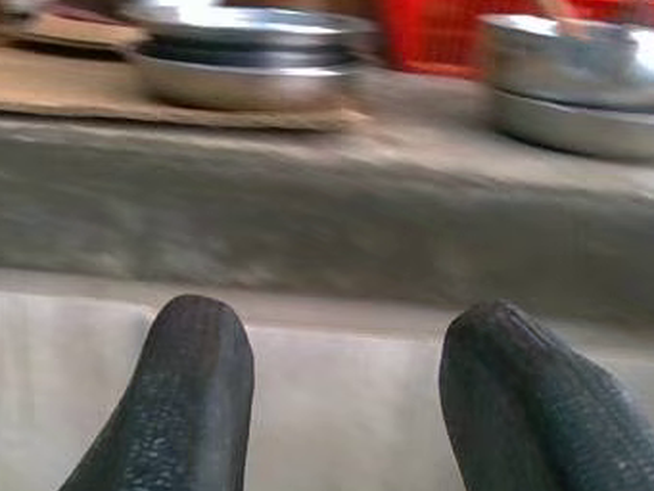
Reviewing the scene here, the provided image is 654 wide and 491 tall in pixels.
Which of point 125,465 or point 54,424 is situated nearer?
point 125,465

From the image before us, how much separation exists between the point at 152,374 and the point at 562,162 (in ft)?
1.419

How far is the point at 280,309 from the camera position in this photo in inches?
18.12

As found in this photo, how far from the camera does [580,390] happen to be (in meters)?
0.075

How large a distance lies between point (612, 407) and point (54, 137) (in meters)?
0.399

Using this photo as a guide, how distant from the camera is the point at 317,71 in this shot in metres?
0.465

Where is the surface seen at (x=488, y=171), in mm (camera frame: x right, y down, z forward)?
(89, -41, 441)

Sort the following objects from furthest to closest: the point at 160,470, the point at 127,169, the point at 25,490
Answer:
the point at 25,490
the point at 127,169
the point at 160,470

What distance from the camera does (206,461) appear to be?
0.213 feet

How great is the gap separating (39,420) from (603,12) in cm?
59.8

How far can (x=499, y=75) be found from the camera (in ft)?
1.629

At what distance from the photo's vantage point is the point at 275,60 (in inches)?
17.96

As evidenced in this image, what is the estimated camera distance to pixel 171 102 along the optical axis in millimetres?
489

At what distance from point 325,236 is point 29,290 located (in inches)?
7.04

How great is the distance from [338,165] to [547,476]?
368 mm

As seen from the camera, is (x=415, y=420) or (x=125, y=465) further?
(x=415, y=420)

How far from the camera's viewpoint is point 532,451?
0.072 metres

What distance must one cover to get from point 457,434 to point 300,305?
14.25 inches

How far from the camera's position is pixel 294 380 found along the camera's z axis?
18.85 inches

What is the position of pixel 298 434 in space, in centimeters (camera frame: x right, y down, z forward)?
(-1.9, 12.1, 49.5)

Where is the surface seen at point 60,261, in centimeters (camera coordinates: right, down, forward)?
(-15.6, 1.0, 44.6)

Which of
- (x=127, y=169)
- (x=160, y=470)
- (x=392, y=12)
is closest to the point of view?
(x=160, y=470)
